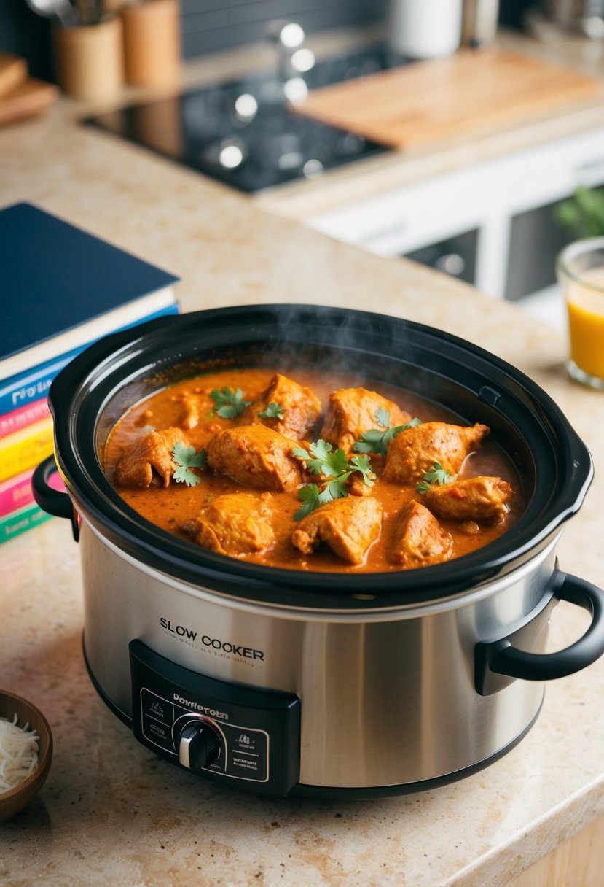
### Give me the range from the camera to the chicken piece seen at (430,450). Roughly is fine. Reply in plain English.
It's about 1.1 m away.

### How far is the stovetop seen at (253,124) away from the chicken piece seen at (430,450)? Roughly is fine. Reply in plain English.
Best guess: 1.3 m.

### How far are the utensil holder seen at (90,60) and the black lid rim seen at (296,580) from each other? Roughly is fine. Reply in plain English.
Roughly 1.6 m in a straight line.

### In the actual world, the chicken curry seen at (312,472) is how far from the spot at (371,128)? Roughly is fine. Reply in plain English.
It comes to 1.2 m.

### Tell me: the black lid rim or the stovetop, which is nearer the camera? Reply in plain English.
The black lid rim, I think.

